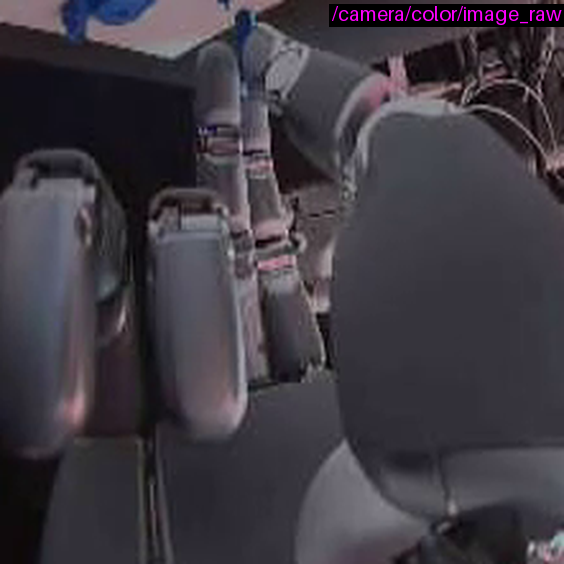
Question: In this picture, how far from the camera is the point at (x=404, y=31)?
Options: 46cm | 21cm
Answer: 46cm

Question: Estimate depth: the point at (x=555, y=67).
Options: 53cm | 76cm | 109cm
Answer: 109cm

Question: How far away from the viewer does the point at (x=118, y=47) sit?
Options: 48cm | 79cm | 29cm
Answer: 29cm

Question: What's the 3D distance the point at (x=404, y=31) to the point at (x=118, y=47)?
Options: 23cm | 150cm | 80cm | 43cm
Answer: 43cm

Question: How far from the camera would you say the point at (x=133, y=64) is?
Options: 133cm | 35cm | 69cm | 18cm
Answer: 35cm

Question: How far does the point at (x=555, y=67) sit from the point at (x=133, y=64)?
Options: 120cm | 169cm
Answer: 169cm

